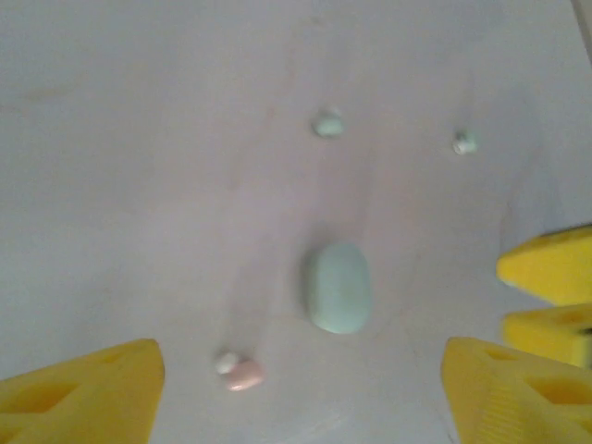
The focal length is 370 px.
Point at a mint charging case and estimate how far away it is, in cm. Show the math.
Pixel: (339, 287)
Edge pixels: (333, 243), (339, 333)
Apparent span = √((339 - 333)² + (333 - 243)²) = 90 px
Physical span ≈ 6.1 cm
Distance from the camera = focal length · physical span / apparent span = 370 · 6.1 / 90 = 25.1 cm
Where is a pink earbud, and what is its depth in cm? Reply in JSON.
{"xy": [242, 373], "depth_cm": 21.4}
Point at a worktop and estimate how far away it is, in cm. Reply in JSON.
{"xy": [139, 139], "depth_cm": 21.8}
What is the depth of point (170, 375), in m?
0.20
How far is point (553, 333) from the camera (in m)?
0.14
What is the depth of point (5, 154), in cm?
18.7
